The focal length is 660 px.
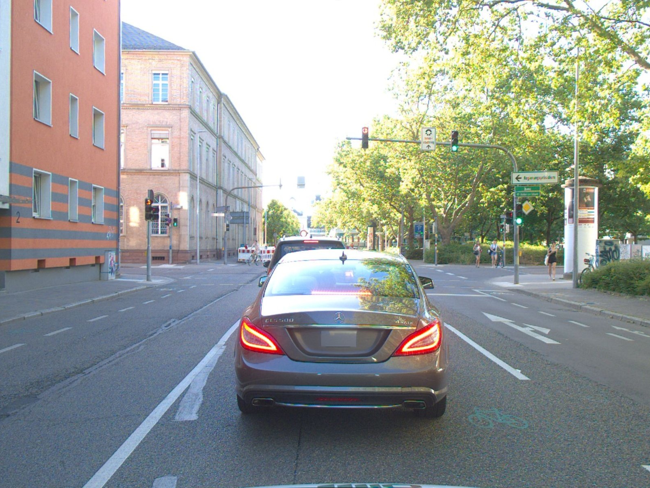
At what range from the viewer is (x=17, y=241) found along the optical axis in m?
18.2

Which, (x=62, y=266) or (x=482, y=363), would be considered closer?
(x=482, y=363)

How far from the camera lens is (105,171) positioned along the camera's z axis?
25.6 metres

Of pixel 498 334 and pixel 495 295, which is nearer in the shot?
pixel 498 334

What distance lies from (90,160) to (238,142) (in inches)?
1803

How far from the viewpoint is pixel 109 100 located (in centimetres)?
2606

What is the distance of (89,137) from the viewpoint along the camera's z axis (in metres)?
23.9

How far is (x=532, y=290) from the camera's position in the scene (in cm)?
2201

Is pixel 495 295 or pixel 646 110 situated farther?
pixel 495 295

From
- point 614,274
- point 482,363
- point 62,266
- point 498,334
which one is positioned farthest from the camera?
point 62,266

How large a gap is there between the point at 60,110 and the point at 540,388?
731 inches

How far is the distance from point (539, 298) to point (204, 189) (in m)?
34.2

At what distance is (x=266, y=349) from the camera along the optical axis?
16.5 ft

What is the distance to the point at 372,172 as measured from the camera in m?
66.1

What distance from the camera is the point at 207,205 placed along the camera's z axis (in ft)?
172

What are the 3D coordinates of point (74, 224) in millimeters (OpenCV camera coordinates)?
(-8518, -623, 22404)

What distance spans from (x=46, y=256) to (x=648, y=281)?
57.4 feet

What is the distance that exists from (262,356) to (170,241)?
40576 millimetres

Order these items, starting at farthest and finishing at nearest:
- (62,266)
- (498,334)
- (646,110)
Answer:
(62,266) → (646,110) → (498,334)

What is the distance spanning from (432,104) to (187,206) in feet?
70.4

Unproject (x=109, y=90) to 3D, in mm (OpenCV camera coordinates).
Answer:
(-8523, -5768, 26061)

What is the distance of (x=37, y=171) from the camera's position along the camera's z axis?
19.6 metres

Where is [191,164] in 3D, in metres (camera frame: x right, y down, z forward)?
(-9.33, -5.29, 46.08)
